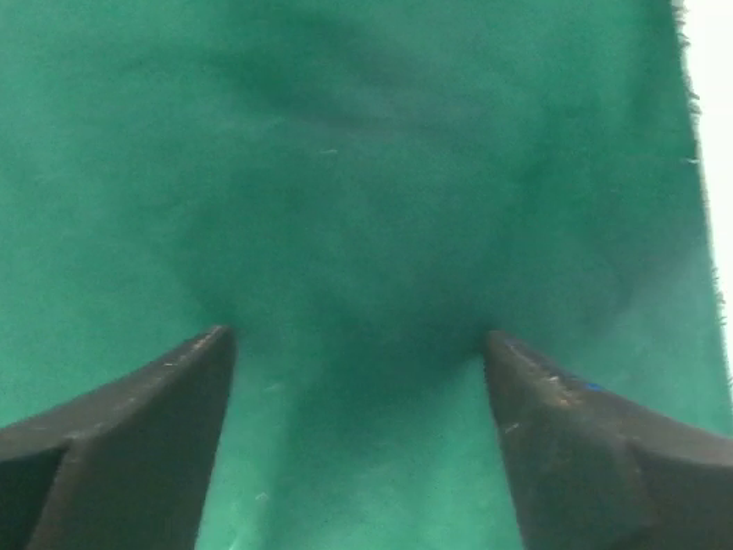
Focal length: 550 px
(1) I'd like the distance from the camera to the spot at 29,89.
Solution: 0.141 meters or so.
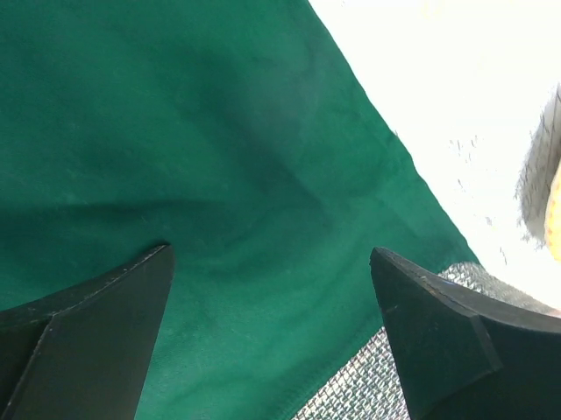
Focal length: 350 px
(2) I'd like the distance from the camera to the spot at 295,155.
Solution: 0.152 meters or so.
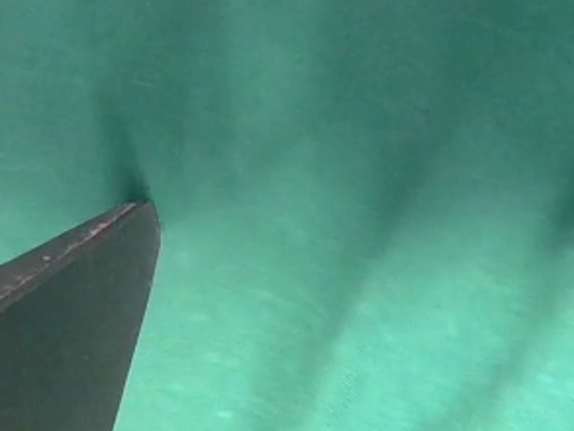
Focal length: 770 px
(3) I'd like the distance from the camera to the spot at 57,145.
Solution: 0.156 meters or so.
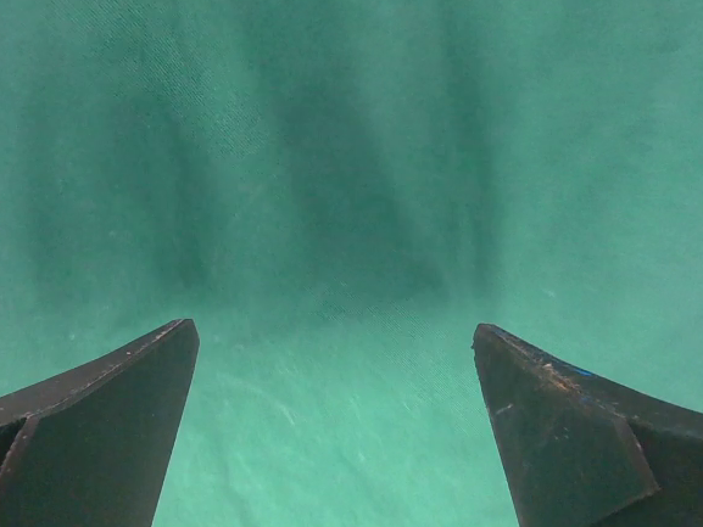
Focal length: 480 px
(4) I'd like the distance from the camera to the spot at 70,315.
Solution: 0.164 meters or so.
